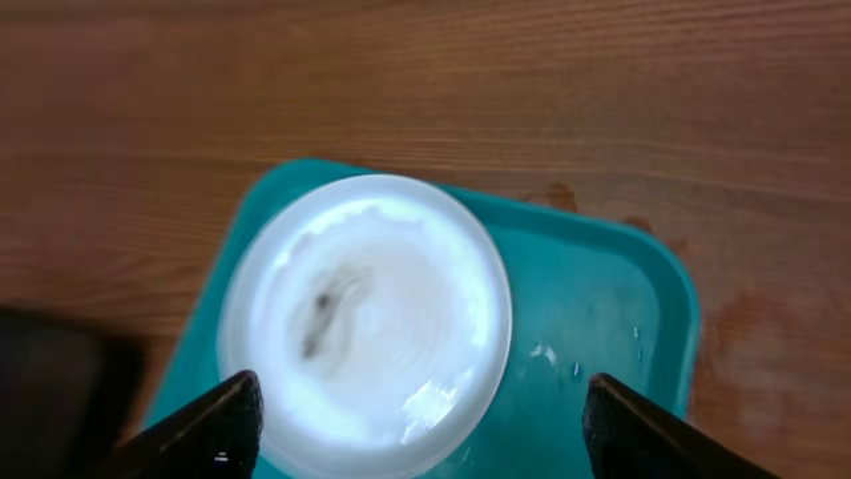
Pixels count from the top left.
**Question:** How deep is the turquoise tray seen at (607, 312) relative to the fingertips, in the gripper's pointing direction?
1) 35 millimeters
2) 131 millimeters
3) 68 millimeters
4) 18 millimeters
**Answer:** 2

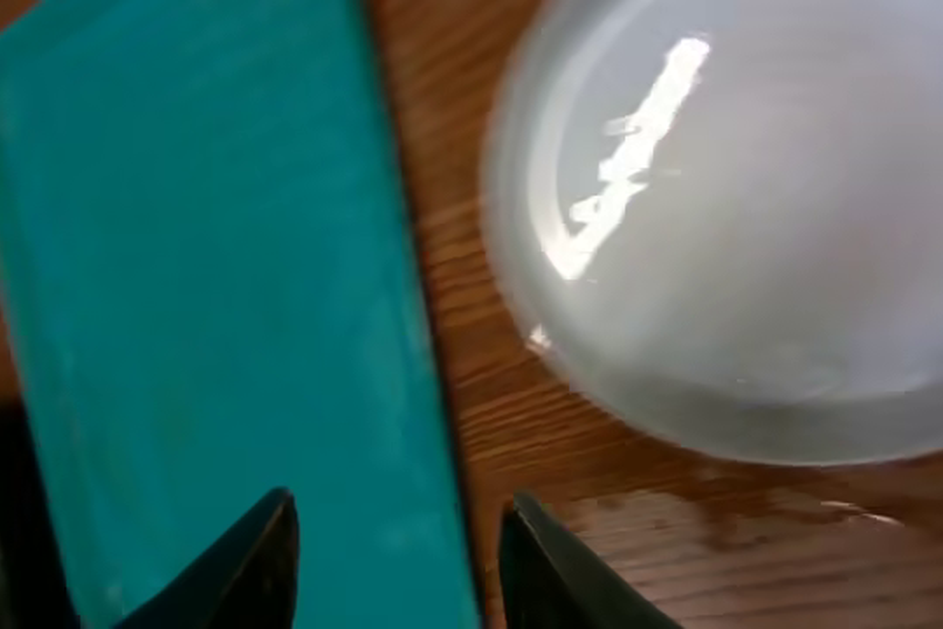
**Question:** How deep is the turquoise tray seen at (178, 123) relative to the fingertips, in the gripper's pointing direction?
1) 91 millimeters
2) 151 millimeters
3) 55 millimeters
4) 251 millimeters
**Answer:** 4

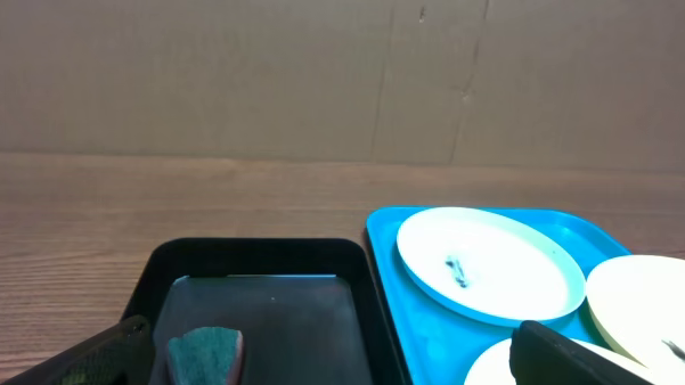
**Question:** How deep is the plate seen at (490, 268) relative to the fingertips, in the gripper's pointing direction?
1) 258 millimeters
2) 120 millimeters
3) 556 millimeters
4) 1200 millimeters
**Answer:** 1

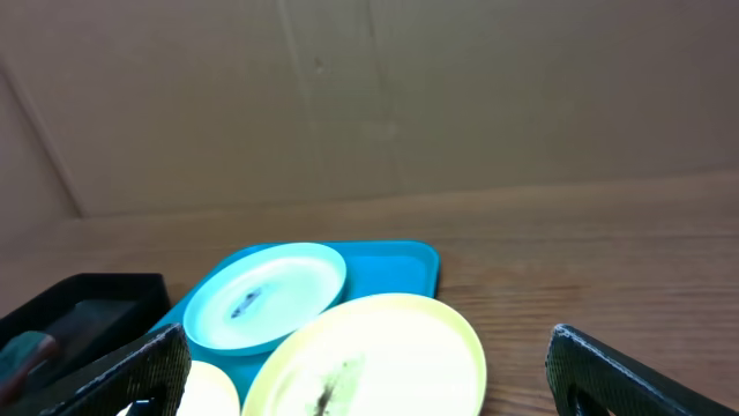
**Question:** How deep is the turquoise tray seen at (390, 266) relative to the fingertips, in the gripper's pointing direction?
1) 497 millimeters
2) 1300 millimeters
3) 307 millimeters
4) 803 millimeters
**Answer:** 3

